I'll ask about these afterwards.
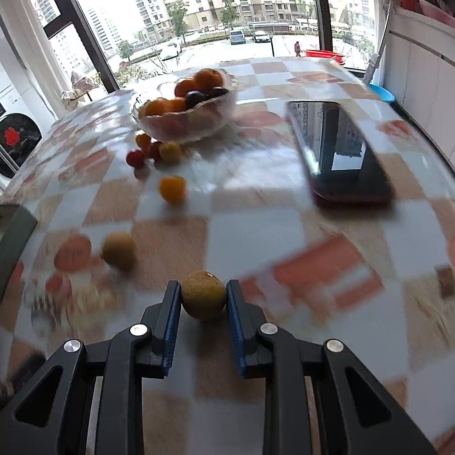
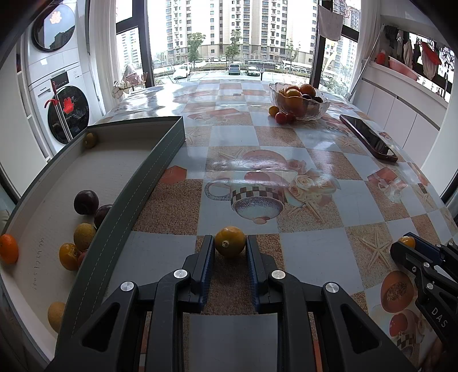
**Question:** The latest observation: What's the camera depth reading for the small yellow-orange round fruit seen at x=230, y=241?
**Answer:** The estimated depth of the small yellow-orange round fruit seen at x=230, y=241 from the camera is 4.4 inches.

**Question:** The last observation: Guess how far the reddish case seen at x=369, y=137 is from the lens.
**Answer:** Relative to the camera, the reddish case seen at x=369, y=137 sits at a depth of 10.1 inches.

